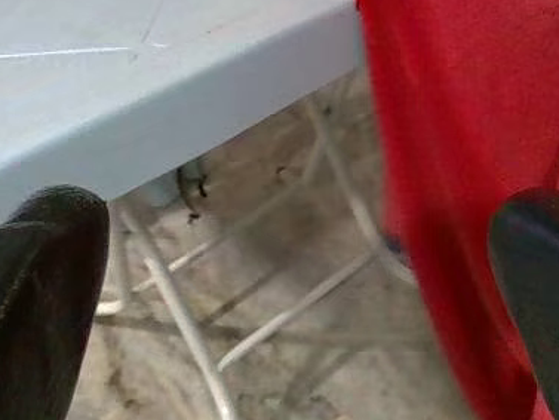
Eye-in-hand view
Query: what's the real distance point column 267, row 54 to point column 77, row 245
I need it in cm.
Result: 22.6
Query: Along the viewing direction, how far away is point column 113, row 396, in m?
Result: 0.981
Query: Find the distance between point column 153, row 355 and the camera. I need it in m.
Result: 1.028
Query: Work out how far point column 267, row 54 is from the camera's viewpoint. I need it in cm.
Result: 29.4
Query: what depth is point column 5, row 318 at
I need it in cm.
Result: 6.3
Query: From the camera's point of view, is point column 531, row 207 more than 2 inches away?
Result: Yep.
